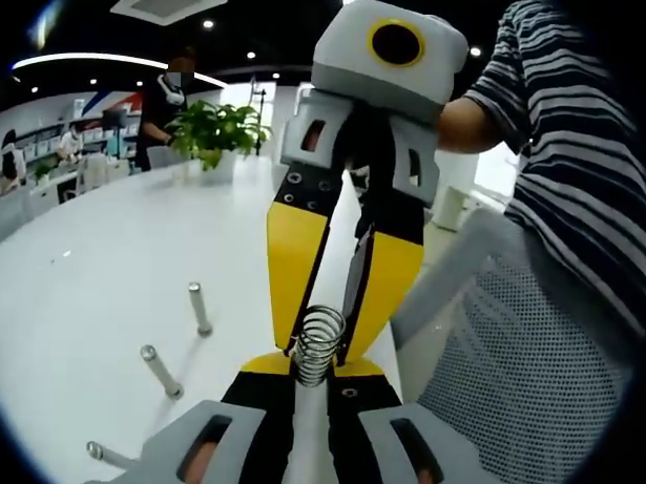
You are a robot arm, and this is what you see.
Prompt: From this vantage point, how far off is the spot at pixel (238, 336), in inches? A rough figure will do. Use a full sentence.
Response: Along the camera's viewing axis, the spot at pixel (238, 336) is 8 inches out.

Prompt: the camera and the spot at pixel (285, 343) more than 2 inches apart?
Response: Yes

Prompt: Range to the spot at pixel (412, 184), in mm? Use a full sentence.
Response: The distance between the lens and the spot at pixel (412, 184) is 90 millimeters.

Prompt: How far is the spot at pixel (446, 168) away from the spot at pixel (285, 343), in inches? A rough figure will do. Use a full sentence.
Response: The distance of the spot at pixel (446, 168) from the spot at pixel (285, 343) is about 182 inches.

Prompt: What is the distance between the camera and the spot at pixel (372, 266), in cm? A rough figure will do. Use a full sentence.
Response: From the viewpoint of this photo, the spot at pixel (372, 266) is 7 centimeters away.

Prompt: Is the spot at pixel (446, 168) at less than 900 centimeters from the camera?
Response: Yes

